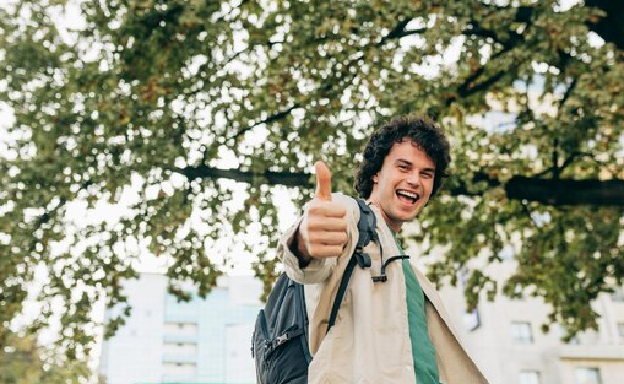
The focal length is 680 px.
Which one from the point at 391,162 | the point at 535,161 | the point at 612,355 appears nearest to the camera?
the point at 391,162

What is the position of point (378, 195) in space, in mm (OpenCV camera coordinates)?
(294, 17, 3041)

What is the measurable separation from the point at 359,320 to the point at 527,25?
8.11 metres

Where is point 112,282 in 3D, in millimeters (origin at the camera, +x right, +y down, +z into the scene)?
(-3072, 1395, 10500)

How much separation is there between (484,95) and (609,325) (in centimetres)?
3581

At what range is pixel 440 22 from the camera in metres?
8.59

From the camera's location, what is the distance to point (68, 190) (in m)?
9.97

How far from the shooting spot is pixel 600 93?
8.19 meters

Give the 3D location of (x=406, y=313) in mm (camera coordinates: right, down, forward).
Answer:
(346, 444, 2495)

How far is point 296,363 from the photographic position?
2.42 m

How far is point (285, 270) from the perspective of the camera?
246 centimetres

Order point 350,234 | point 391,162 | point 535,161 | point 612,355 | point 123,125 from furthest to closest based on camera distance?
point 612,355, point 535,161, point 123,125, point 391,162, point 350,234

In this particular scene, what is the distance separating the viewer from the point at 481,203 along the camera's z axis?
1070cm

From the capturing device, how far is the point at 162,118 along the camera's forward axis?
10091 mm

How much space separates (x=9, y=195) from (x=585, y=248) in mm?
8935

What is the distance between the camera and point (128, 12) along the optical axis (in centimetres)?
927

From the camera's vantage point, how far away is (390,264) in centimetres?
260

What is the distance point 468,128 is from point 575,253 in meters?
2.70

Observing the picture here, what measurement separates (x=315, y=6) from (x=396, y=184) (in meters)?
7.62

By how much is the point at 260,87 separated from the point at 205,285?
10.6 ft

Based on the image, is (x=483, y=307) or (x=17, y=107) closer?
(x=17, y=107)

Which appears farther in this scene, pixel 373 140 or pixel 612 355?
pixel 612 355

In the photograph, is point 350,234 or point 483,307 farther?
point 483,307
